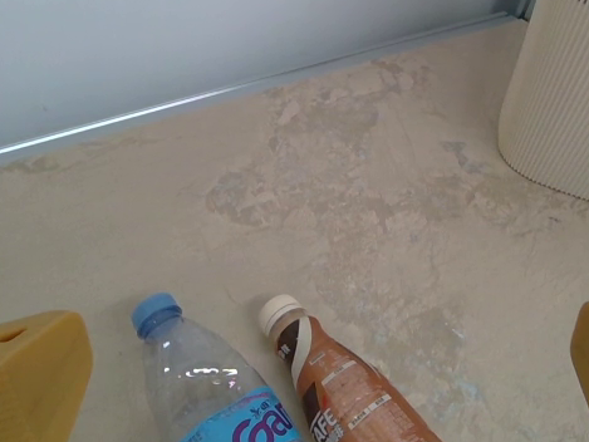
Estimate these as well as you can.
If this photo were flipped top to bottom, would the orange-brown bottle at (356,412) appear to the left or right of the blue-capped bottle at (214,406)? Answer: right
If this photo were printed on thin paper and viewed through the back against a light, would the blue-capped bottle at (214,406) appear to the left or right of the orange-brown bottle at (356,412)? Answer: right
